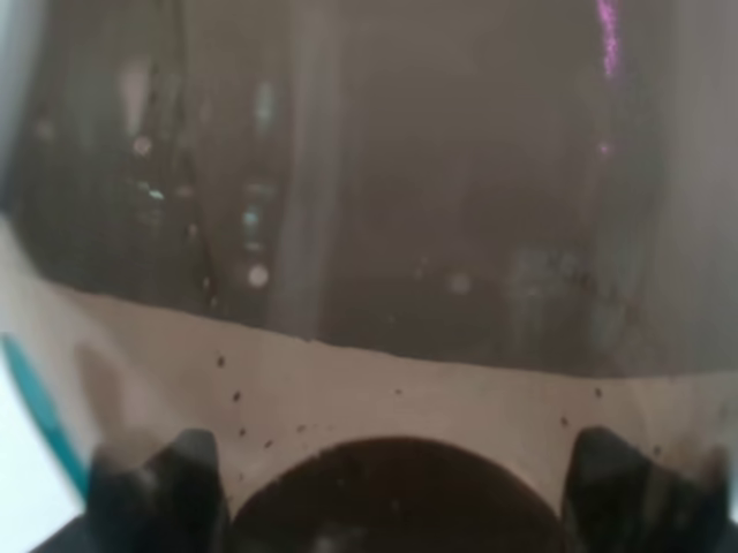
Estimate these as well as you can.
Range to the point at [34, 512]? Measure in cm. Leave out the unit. 27.1
